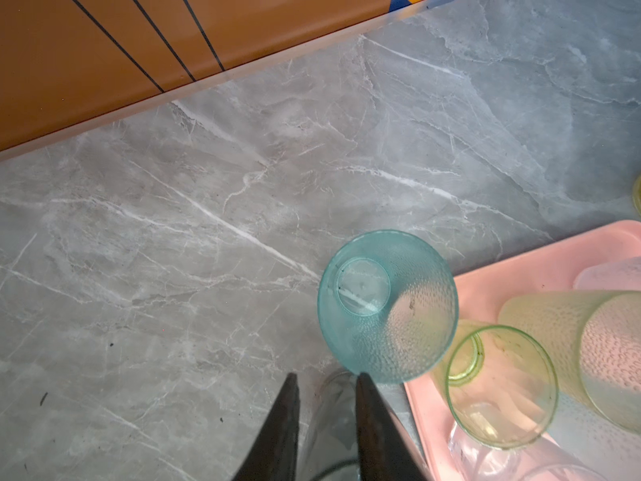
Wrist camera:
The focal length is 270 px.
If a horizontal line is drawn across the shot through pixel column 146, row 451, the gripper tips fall above it.
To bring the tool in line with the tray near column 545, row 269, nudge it right.
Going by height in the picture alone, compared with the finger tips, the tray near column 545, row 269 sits higher.
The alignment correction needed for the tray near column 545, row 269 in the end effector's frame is 8.2 in to the right and 2.2 in down.
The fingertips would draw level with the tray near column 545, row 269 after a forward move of 6.1 in.
